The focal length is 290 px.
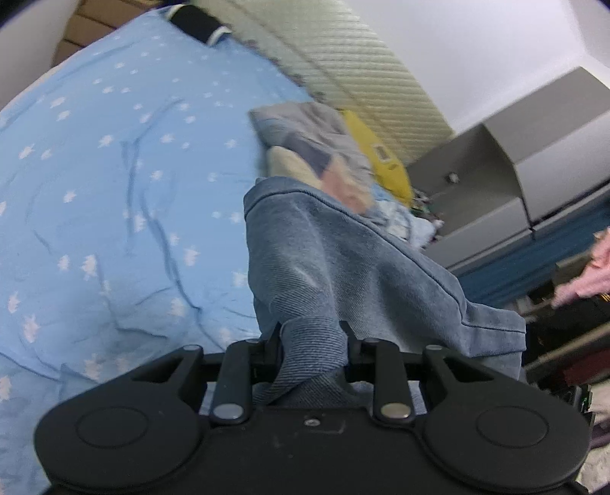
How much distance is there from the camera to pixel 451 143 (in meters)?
1.592

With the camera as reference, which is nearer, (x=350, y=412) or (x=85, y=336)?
(x=350, y=412)

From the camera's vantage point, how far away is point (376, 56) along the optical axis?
114.0 centimetres

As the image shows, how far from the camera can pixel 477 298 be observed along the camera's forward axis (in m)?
2.035

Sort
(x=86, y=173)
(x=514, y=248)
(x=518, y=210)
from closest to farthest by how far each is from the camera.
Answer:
(x=86, y=173) < (x=518, y=210) < (x=514, y=248)

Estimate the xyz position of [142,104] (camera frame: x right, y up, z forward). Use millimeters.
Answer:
(-428, 388, 524)

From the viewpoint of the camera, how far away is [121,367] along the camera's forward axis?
0.317 m

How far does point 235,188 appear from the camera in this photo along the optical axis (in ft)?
2.139

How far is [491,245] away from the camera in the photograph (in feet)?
5.875

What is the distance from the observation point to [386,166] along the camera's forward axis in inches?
56.66

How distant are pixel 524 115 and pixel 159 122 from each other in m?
1.855

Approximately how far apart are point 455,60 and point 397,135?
2.056 ft

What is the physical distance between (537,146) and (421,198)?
3.159 ft

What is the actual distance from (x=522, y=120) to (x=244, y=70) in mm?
1567

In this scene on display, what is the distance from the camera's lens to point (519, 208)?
1475 millimetres

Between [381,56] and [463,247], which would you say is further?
[463,247]

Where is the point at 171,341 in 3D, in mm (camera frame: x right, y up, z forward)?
(-228, -131, 395)

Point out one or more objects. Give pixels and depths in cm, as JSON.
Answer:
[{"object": "blue sheet", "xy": [114, 190], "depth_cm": 41.5}]
